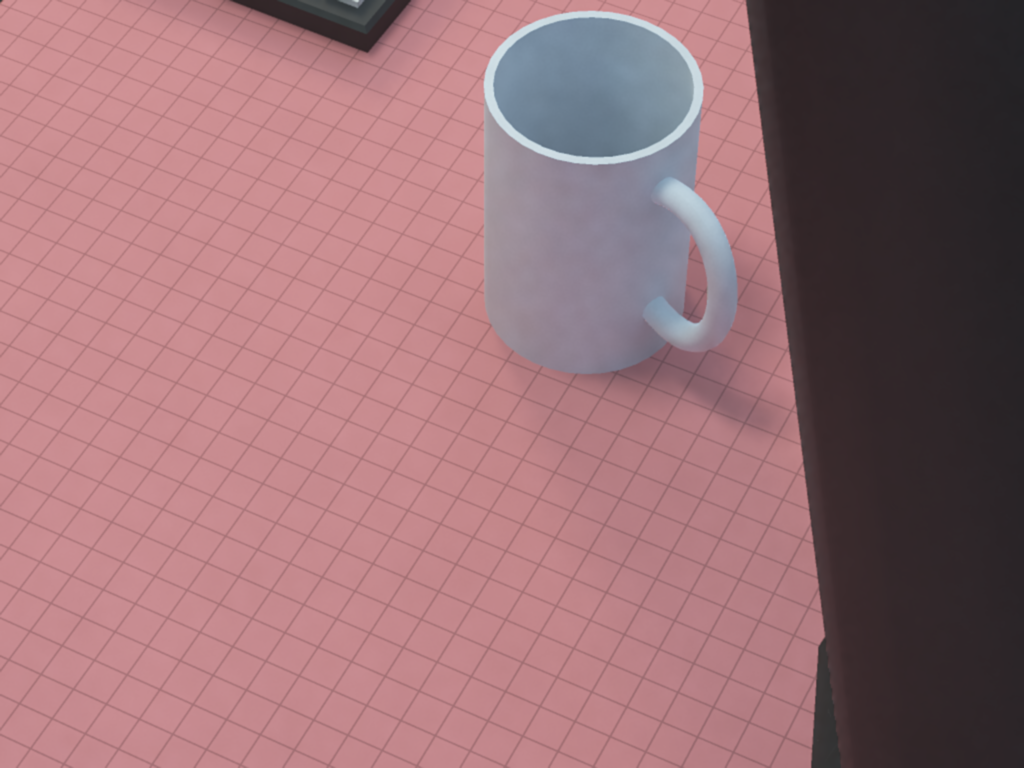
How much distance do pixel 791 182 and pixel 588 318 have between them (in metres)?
0.42

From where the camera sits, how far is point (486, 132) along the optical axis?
85.1 cm

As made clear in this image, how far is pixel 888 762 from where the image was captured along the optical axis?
0.59 metres

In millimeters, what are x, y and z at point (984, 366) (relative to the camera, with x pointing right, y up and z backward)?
(85, 3, -463)

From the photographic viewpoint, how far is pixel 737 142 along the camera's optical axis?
977 millimetres

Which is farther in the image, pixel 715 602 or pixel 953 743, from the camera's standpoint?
pixel 715 602

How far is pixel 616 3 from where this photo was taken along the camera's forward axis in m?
1.03

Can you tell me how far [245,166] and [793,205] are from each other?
1.736 feet

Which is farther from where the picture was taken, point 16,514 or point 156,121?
point 156,121

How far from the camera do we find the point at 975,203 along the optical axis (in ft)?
1.42

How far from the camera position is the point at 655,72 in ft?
2.87

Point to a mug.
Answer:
(600, 219)

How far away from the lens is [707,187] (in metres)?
0.96

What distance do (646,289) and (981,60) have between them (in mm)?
471

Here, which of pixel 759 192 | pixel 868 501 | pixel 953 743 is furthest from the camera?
pixel 759 192

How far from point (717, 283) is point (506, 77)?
0.337ft

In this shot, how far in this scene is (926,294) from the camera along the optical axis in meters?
0.45

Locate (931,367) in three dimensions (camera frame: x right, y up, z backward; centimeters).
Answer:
(7.6, 0.3, -46.7)
